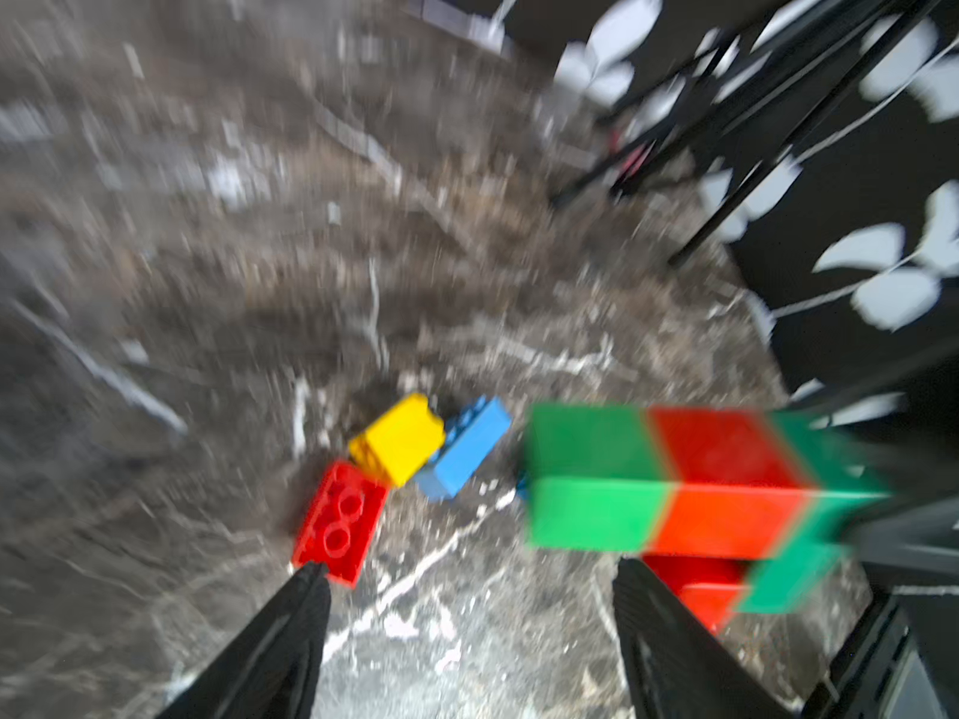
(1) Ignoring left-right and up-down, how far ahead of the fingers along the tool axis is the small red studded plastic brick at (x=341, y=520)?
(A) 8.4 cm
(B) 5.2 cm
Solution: A
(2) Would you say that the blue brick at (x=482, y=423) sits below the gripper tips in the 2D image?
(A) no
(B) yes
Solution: A
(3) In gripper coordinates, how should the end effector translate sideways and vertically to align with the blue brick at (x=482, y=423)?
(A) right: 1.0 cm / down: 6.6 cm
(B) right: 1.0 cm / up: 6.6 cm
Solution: A
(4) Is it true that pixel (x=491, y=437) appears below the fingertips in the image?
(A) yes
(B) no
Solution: B
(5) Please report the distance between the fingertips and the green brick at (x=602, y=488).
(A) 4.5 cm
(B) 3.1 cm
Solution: A
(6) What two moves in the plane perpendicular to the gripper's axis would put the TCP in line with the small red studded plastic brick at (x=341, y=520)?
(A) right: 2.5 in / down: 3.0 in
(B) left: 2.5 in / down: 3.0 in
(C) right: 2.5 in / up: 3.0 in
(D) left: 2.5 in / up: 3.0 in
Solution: B
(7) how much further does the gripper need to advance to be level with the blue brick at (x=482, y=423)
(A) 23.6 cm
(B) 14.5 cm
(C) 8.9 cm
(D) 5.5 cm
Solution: B
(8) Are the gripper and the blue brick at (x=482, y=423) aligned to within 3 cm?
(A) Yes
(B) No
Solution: B
